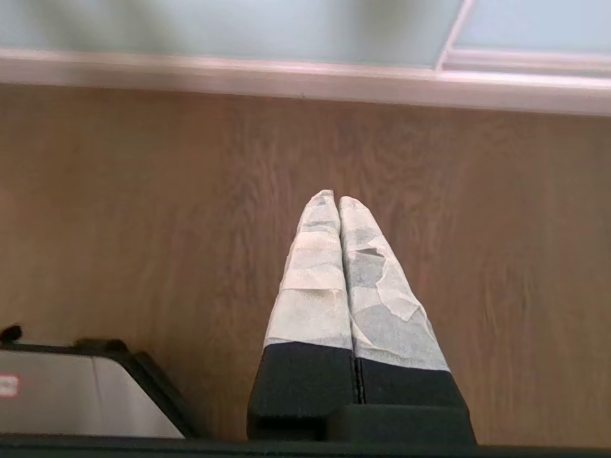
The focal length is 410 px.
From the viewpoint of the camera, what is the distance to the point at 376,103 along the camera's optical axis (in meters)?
0.770

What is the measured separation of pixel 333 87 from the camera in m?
0.745

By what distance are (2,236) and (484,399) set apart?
873 millimetres

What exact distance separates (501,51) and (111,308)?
752mm

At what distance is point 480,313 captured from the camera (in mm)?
687

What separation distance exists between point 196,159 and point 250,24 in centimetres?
25.5

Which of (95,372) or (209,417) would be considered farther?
(209,417)

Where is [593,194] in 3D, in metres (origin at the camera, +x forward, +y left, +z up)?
(0.728, -0.506, 0.061)

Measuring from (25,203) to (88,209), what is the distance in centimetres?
12.1

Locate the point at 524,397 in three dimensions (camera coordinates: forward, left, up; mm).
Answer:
(662, -352, -272)

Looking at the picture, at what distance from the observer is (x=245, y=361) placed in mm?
671

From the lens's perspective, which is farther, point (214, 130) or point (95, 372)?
point (214, 130)

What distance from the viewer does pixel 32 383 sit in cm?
42.4

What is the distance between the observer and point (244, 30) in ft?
2.077

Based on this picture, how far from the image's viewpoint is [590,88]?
0.689 meters

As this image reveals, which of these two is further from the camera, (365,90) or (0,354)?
(365,90)

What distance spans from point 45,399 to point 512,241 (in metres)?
0.710

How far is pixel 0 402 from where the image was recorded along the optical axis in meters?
0.422

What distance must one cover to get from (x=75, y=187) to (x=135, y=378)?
454mm

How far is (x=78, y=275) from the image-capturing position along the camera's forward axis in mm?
706

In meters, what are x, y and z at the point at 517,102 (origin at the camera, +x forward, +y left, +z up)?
(0.742, -0.380, 0.227)
